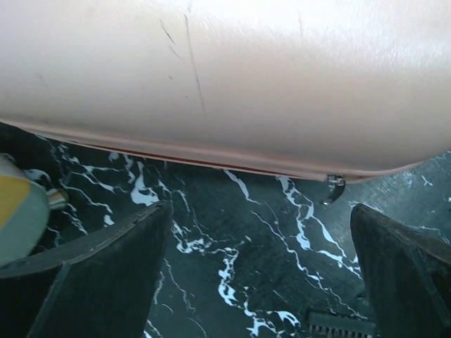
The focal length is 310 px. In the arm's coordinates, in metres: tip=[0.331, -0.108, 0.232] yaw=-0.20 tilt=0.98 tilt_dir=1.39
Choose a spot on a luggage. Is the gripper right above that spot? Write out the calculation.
Luggage: at (318, 89)
Spot straight below the gripper: (265, 205)
Offset right in the image ≈ 0.026 m
Offset up in the image ≈ 0.050 m
Image right, in the arm's axes = (cos(yaw), sin(yaw)) = (cos(-0.20), sin(-0.20)) = (0.980, -0.199)
Image up, in the arm's axes = (-sin(yaw), cos(yaw)) = (0.199, 0.980)
Move = offset right · image right + offset up · image up = 0.026 · (0.980, -0.199) + 0.050 · (0.199, 0.980) = (0.035, 0.044) m
Goal = tip + move = (0.331, -0.108) + (0.035, 0.044) = (0.366, -0.064) m
Length of the move = √(0.035² + 0.044²) = 0.056 m
Lined up (within 0.02 m)? 0.056 ≥ 0.02, so no
